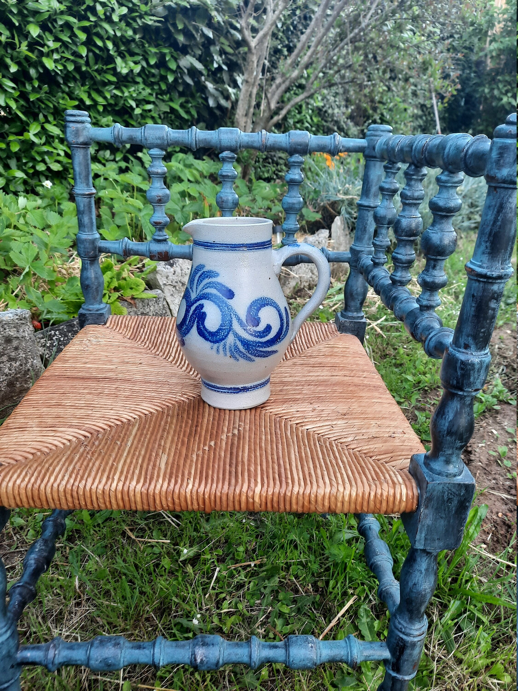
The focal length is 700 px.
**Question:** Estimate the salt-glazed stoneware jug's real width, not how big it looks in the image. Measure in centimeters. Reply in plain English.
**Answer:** To fit around the salt-glazed stoneware jug, the fingers should spread 14.8 cm.

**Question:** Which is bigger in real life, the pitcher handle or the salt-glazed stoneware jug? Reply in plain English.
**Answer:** Out of the pitcher handle and the salt-glazed stoneware jug, the one that is bigger in person is the salt-glazed stoneware jug.

